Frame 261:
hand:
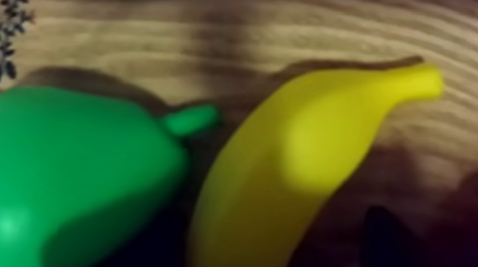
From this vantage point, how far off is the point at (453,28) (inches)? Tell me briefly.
Approximately 4.6 in.
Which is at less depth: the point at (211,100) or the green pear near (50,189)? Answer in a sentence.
That's the green pear near (50,189).
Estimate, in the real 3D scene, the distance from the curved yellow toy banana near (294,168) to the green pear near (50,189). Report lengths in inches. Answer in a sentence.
It comes to 2.5 in.
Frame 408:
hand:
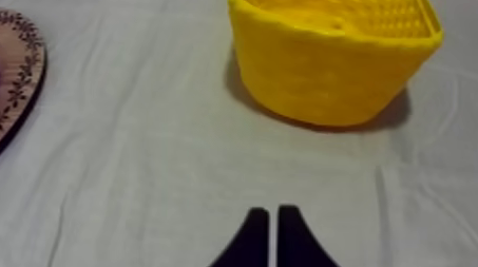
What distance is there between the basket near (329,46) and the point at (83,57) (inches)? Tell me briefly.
Close to 10.1 in.
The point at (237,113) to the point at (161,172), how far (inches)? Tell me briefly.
Around 3.6 in, point to point.
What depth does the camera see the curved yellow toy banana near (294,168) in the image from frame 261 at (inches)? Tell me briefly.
4.0 in from the camera.
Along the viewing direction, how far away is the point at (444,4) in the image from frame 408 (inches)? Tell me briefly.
Looks like 22.7 in.
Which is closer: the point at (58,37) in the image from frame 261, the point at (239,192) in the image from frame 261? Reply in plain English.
The point at (239,192) in the image from frame 261, it seems.
